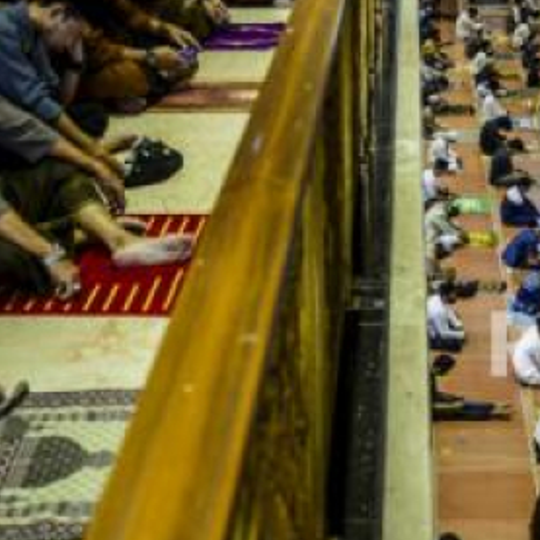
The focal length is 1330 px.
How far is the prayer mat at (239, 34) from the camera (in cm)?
573.8
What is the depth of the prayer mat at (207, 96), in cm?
486.7
